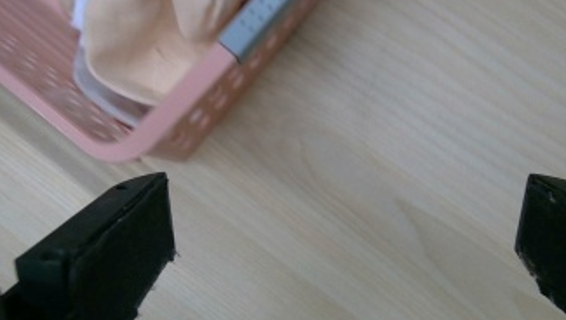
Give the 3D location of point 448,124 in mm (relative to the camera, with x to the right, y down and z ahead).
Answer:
(101, -22, 225)

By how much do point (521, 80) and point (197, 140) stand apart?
7.93 inches

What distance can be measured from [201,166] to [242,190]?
29 millimetres

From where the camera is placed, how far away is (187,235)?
227 millimetres

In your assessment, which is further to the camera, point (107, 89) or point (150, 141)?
point (107, 89)

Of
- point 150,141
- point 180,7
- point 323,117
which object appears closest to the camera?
point 150,141

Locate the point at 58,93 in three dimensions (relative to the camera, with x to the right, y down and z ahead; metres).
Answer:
(-0.103, -0.031, 0.182)

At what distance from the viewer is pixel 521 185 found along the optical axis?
0.708 feet

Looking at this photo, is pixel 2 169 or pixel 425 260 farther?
pixel 2 169

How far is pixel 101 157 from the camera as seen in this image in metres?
0.149

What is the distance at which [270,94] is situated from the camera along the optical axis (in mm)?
235

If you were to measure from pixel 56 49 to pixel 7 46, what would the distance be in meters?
0.048

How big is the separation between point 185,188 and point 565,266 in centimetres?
19.6

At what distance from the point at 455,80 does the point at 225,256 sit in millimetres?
176

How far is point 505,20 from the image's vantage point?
23.2 cm

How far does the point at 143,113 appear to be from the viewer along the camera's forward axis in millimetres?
214

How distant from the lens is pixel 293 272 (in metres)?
0.219

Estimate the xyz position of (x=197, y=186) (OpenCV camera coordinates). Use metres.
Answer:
(-0.050, 0.016, 0.230)

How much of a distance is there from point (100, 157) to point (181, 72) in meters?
0.087

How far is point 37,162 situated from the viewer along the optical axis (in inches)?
9.43

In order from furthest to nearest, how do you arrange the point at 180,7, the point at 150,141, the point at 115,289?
the point at 180,7 > the point at 150,141 > the point at 115,289

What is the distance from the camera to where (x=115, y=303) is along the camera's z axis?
2.74 inches

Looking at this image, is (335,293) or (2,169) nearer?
(335,293)
